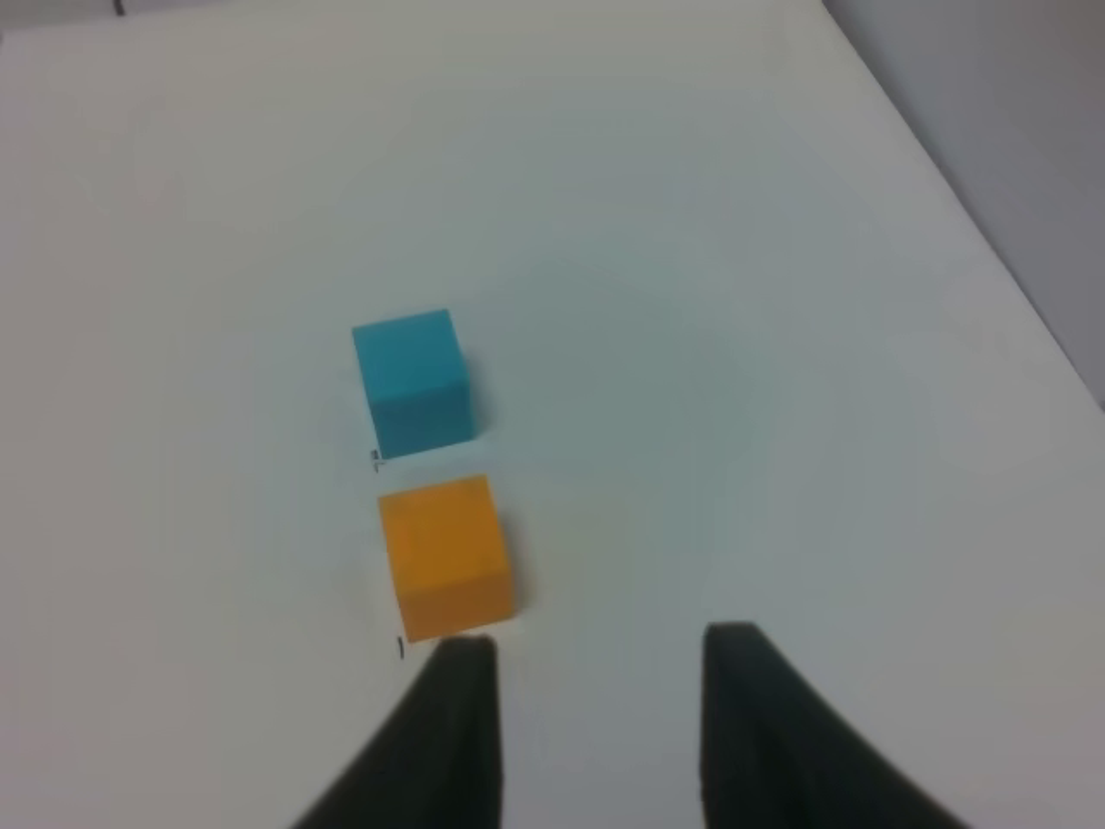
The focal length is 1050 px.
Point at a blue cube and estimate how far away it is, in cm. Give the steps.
Pixel: (413, 379)
Opposite edges: (402, 318), (432, 448)
Apparent size = √((432 − 402)² + (448 − 318)²) = 133 px
Actual size ≈ 5.6 cm
Distance = focal length × actual size / apparent size = 1050 × 5.6 / 133 = 44.2 cm
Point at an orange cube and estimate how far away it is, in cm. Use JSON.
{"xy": [446, 556], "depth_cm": 36.8}
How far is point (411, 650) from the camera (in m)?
0.39
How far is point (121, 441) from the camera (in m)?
0.45
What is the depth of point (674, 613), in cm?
40.4
